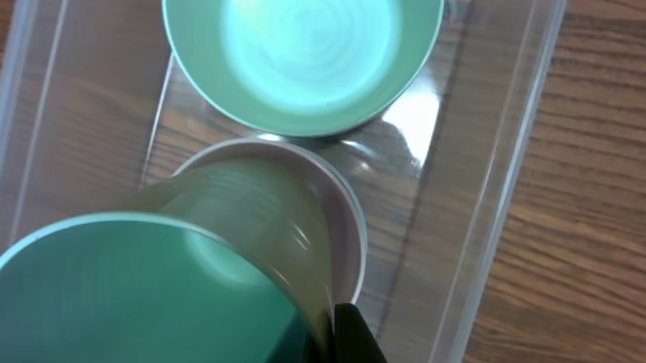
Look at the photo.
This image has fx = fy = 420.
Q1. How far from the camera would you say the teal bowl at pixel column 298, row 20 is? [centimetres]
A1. 21.9 cm

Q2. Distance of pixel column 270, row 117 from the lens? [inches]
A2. 7.9 in

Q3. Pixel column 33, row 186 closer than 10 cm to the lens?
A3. no

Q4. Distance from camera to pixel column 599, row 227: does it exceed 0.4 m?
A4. no

